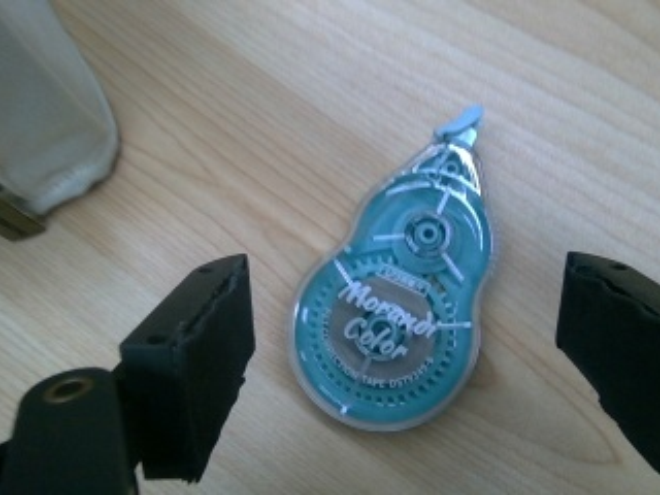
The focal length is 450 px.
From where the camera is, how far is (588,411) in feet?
0.400

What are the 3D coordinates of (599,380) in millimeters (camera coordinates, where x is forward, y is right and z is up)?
(80, 50, -25)

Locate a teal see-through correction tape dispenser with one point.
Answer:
(394, 318)

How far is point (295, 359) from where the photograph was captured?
12.6 centimetres

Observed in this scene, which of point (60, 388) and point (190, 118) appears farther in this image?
point (190, 118)

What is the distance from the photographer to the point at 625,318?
72 millimetres

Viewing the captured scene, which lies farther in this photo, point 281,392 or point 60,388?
point 281,392

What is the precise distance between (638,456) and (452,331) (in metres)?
0.065

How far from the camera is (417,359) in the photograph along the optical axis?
12.0 cm

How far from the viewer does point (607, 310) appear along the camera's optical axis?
0.077m

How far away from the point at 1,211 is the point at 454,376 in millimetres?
131

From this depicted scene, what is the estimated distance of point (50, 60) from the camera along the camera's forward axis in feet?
0.359

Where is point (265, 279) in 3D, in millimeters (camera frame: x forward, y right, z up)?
(137, -19, -10)

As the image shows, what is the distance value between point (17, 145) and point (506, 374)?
0.462 ft

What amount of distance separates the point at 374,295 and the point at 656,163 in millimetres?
96

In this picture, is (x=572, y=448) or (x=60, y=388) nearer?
(x=60, y=388)

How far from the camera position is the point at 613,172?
0.129 metres

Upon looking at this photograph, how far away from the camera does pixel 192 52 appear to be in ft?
0.492
